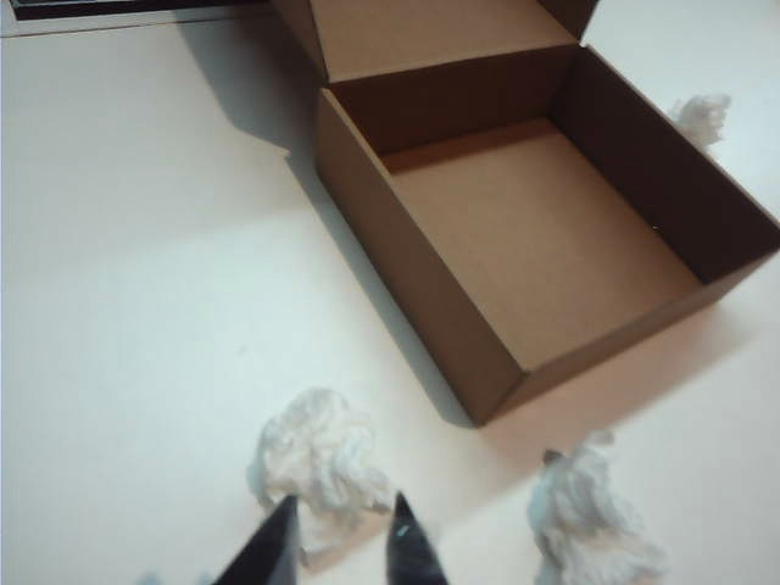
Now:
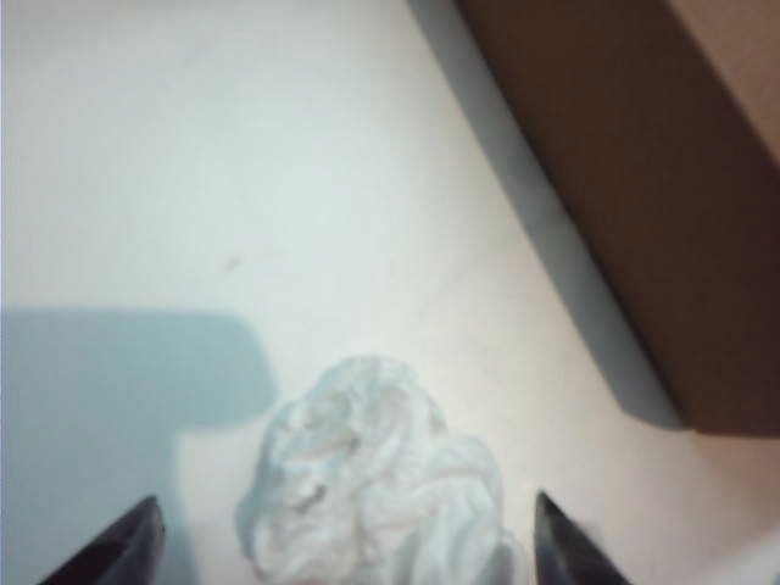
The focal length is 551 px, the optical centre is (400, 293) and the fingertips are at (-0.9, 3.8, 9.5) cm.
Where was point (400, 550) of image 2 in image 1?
[330, 458]
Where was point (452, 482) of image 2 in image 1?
[352, 428]
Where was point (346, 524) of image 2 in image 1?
[305, 451]
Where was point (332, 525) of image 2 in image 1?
[298, 454]
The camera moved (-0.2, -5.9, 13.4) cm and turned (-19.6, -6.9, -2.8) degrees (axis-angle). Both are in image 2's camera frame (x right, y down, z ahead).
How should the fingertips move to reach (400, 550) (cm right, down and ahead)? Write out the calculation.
In image 1: (330, 458)
Lens distortion: small
With the camera's turn undone = (330, 458) rotated by (19.6, 6.9, 2.8) degrees = (396, 262)
Parallax in y = 262 - 550 = -288 px
Pixels from centre = 262 - 293 = -31 px
Depth = (focal length × move down - pixels from centre × move ahead) / parallax = (551 × (-5.9) - (-31) × 13.4) / (-288) = (-3250.9 - (-415.4)) / (-288) = -2835.5 / (-288) = 9.8 cm
Right of the camera = (x - centre x) × depth / focal length = (400 - 400) × 9.8 / 551 = 0.0 cm
Down from the camera = (y - centre y) × depth / focal length = (550 - 293) × 9.8 / 551 = 4.6 cm
From the fingertips = (right, down, depth) - fingertips = (0.0, 4.6, 9.8) - (-0.9, 3.8, 9.5) = (0.9, 0.8, 0.3) cm
Would closing now pinch that exact spot? yes
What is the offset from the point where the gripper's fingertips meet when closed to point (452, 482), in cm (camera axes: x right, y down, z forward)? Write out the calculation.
In image 1: (352, 428)
Lens distortion: small
With the camera's turn undone = (352, 428) rotated by (19.6, 6.9, 2.8) degrees = (418, 236)
Parallax in y = 236 - 482 = -246 px
Pixels from centre = 236 - 293 = -57 px
Depth = (focal length × move down - pixels from centre × move ahead) / parallax = (551 × (-5.9) - (-57) × 13.4) / (-246) = (-3250.9 - (-763.8)) / (-246) = -2487.1 / (-246) = 10.1 cm
Right of the camera = (x - centre x) × depth / focal length = (452 - 400) × 10.1 / 551 = 1.0 cm
Down from the camera = (y - centre y) × depth / focal length = (482 - 293) × 10.1 / 551 = 3.5 cm
From the fingertips = (right, down, depth) - fingertips = (1.0, 3.5, 10.1) - (-0.9, 3.8, 9.5) = (1.9, -0.3, 0.6) cm
Would closing now pinch that exact spot? maybe
